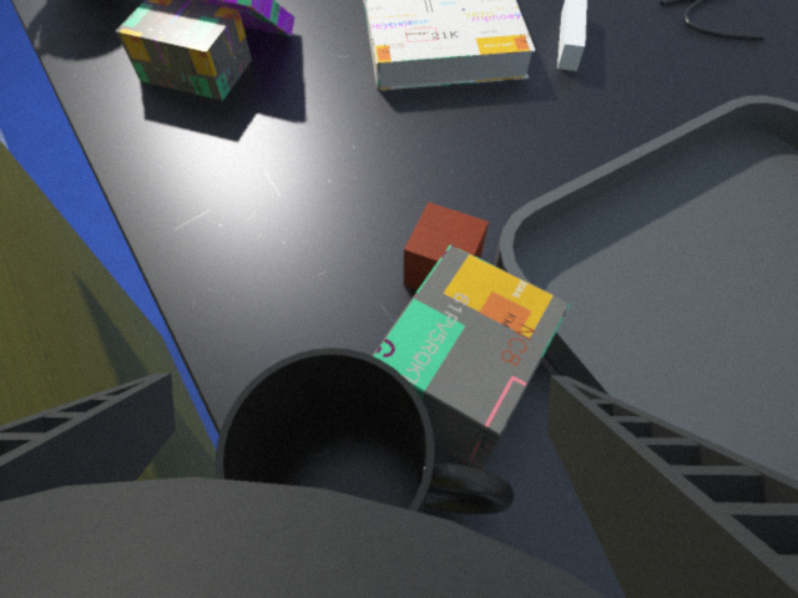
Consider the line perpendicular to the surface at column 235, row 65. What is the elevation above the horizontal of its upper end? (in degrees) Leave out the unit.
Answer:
0
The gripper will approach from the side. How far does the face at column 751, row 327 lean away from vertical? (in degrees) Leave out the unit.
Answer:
90
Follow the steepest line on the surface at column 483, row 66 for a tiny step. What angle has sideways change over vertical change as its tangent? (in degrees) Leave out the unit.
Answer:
0
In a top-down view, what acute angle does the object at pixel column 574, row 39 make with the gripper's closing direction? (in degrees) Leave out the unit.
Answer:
79
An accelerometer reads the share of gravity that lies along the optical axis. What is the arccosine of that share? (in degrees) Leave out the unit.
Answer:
30
